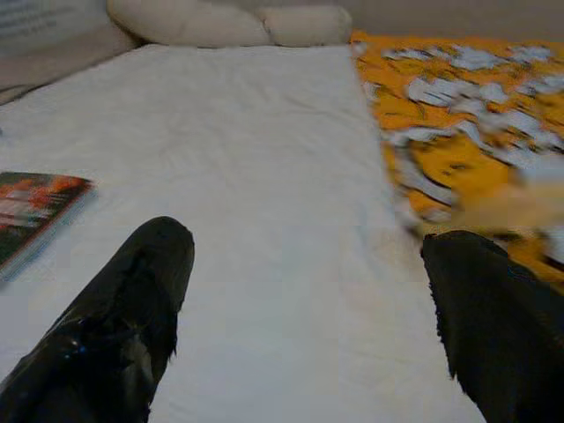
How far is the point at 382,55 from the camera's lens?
0.942 meters

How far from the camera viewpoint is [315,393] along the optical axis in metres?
0.254

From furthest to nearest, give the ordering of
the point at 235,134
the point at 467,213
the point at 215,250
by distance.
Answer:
the point at 235,134, the point at 215,250, the point at 467,213

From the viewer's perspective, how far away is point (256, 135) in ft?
1.937

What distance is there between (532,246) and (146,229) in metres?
0.294

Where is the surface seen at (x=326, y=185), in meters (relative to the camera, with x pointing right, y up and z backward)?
(0.061, 0.030, -0.459)

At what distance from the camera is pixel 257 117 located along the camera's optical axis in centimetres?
65.2

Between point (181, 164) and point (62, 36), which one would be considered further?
point (62, 36)

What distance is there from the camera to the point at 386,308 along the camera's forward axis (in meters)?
0.303

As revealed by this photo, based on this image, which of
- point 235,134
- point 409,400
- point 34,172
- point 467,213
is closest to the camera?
point 409,400

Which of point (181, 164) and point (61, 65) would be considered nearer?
point (181, 164)

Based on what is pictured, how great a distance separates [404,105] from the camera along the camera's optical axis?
653 millimetres

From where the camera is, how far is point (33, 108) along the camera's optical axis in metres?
0.703

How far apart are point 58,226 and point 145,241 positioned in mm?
375

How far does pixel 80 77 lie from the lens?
2.865 feet

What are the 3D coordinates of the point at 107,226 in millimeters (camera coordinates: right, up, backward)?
(-192, -19, -402)

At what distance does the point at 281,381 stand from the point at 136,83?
2.542 ft

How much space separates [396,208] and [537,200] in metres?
0.150

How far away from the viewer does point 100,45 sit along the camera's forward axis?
1.007m

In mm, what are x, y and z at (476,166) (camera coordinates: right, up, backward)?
(249, 54, -448)

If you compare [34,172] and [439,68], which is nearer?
[34,172]

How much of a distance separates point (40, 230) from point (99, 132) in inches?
11.10

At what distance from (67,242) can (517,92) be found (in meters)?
0.800
